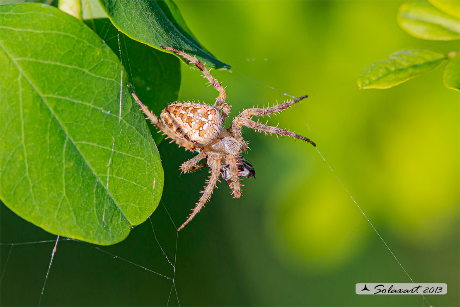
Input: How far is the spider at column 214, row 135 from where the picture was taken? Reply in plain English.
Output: Roughly 6.4 cm from the viewpoint.
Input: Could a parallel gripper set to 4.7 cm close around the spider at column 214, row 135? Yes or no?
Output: Yes
